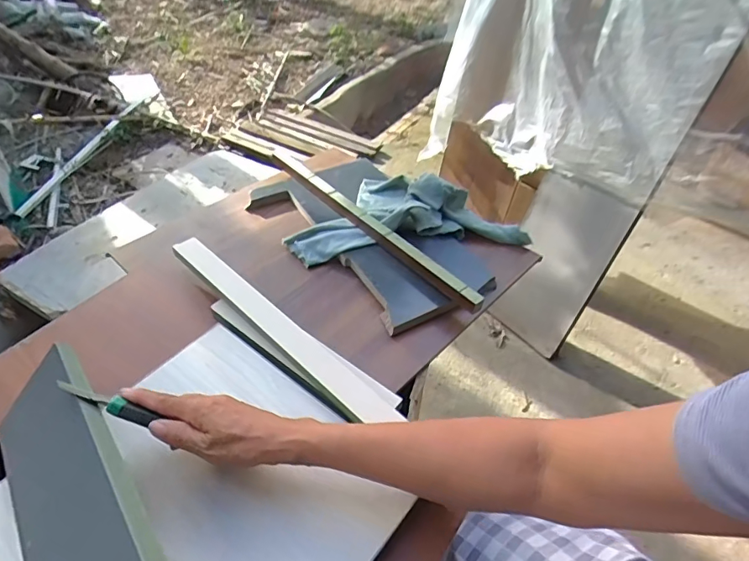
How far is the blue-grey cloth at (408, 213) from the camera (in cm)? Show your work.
Opposite edges: (289, 250), (520, 227)
Real size ≈ 36.2 cm
Size in pixels = sqrt((520 - 289)^2 + (250 - 227)^2) = 232 px
Focal length ≈ 480 px
Distance = focal length * real size / size in pixels = 480 * 36.2 / 232 = 74.9 cm
